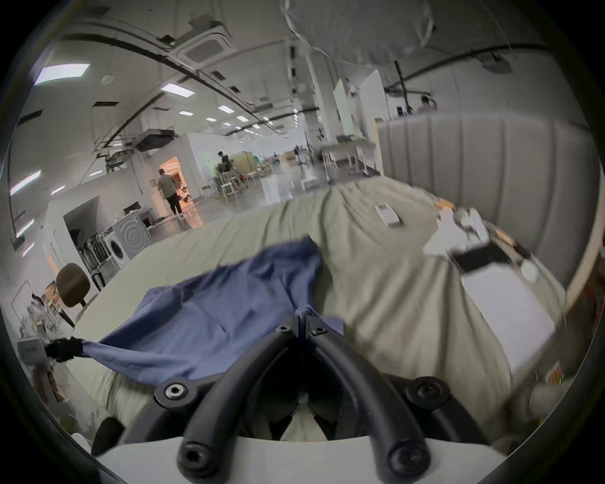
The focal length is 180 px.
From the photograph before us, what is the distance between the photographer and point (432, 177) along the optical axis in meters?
0.56

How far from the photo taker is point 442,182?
1.691 ft

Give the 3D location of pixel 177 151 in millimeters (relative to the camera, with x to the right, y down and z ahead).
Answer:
(-5042, -3652, 5418)

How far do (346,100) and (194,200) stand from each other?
6463 mm

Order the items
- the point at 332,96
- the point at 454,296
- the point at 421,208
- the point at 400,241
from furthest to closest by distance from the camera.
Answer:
the point at 332,96, the point at 421,208, the point at 400,241, the point at 454,296

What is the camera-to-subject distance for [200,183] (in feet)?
20.09

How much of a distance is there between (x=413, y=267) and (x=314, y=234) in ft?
1.03

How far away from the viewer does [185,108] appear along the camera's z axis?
4.79 metres

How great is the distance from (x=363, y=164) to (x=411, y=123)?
3720 mm

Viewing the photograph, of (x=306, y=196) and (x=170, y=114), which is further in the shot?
(x=170, y=114)

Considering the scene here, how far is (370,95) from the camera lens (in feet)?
7.14

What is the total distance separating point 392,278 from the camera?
0.32 metres

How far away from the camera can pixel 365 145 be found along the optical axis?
2984 mm

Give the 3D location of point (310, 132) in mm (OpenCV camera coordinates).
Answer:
(297, -4384, 6282)

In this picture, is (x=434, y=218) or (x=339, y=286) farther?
(x=434, y=218)

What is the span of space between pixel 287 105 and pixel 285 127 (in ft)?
3.66

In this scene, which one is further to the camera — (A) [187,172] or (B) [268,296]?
(A) [187,172]

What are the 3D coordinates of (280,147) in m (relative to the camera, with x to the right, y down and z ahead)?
(-0.910, -3.858, 6.660)

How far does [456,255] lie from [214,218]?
389.5cm

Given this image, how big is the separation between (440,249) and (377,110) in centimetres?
290.4

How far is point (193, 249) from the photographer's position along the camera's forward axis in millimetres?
729

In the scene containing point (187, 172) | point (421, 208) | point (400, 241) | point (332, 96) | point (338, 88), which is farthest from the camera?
point (187, 172)

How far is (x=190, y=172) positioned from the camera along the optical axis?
5869 mm
